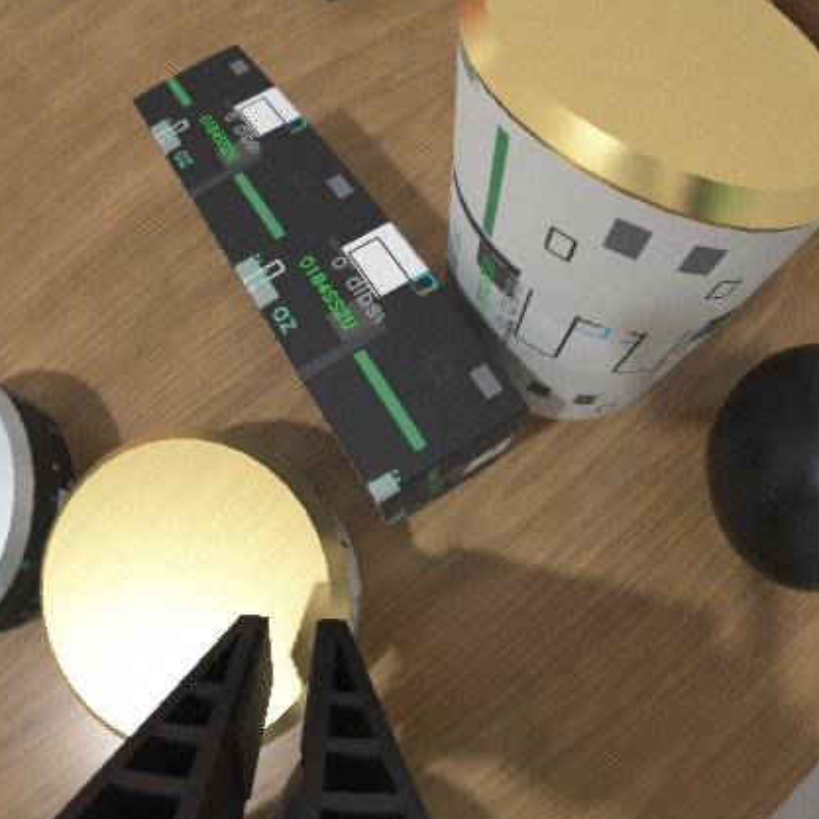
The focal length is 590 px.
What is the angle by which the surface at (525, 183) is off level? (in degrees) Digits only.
90
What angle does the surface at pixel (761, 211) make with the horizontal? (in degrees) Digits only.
45
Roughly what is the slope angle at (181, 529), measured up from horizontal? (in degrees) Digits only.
0
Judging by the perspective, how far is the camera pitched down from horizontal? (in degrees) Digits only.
74
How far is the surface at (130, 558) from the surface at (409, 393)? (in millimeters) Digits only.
79
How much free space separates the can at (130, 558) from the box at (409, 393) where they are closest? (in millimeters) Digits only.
11
